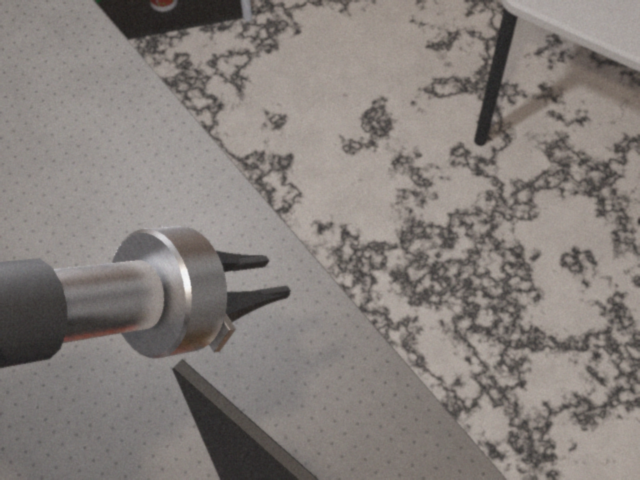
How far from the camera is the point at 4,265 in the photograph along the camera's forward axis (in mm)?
516

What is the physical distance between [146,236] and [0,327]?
12.3 centimetres

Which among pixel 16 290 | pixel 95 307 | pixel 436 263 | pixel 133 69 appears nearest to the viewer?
pixel 16 290

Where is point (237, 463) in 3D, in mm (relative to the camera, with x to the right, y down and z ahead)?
(-52, 142, 616)

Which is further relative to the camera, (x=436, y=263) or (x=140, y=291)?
(x=436, y=263)

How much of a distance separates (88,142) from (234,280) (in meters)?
0.26

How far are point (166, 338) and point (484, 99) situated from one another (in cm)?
147.2

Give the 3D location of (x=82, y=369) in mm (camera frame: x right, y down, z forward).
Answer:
(-250, 136, 1021)

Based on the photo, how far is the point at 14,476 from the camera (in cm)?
97.0

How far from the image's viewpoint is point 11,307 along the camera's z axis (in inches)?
19.65

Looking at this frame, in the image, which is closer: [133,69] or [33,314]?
[33,314]

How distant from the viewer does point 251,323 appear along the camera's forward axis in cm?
104.3

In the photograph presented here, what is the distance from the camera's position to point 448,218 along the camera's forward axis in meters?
2.01

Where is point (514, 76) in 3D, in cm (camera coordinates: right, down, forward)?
(43.5, -36.6, 217.6)

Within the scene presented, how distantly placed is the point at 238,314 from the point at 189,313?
0.06 meters

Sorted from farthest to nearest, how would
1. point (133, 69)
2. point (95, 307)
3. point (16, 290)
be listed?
point (133, 69) > point (95, 307) > point (16, 290)

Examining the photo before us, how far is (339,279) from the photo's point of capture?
1.95 meters

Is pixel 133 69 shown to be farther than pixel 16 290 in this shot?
Yes

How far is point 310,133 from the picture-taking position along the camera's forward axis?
2113mm

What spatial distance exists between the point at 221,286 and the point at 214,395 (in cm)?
8.7

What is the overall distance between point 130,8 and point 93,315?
1841 millimetres

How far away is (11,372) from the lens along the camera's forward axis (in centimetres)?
102.1

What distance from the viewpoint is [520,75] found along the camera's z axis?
2177mm
